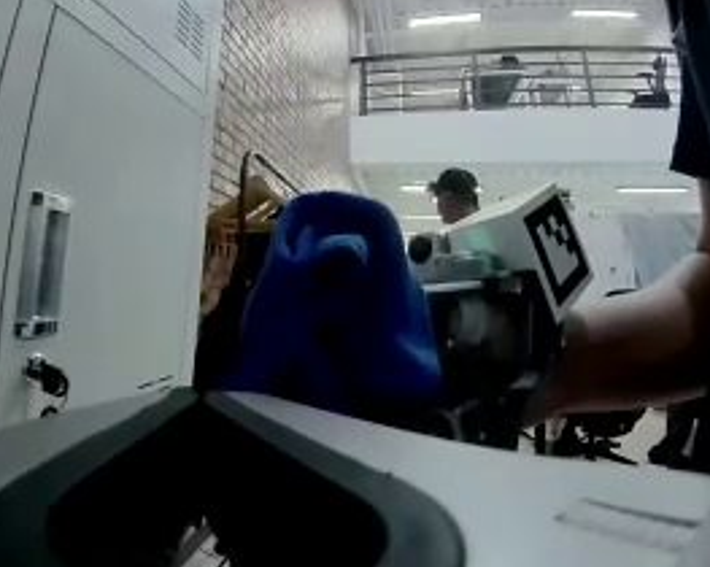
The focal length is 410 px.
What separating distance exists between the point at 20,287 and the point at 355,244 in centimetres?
22.2

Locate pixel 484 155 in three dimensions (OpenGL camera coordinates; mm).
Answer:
(1559, 1425, -4799)

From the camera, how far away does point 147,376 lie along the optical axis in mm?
372

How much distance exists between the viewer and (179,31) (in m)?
0.376

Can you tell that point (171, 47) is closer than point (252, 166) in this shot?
Yes

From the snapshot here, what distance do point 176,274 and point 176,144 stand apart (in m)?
0.145

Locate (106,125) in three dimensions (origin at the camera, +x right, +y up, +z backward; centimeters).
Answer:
(-19.8, 12.8, -27.2)

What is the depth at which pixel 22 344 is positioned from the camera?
0.214 metres

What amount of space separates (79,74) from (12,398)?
0.250 metres

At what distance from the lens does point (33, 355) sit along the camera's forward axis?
0.225m

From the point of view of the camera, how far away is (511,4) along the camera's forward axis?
450.7 centimetres

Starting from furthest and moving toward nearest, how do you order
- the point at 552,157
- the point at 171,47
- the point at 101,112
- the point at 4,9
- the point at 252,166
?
the point at 552,157 → the point at 252,166 → the point at 171,47 → the point at 101,112 → the point at 4,9

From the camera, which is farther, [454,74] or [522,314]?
[454,74]

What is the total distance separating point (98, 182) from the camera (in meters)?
0.273

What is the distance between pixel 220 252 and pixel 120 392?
39.29 inches

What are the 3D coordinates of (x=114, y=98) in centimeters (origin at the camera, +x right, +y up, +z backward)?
(-19.7, 15.6, -27.8)

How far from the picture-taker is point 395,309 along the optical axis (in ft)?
0.497

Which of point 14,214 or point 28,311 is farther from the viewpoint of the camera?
point 28,311

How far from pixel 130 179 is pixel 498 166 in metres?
5.027

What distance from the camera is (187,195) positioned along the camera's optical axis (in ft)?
1.378

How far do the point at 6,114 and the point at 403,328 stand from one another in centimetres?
25.6

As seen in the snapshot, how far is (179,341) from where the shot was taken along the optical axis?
431mm

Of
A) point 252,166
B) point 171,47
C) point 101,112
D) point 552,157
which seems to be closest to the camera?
point 101,112
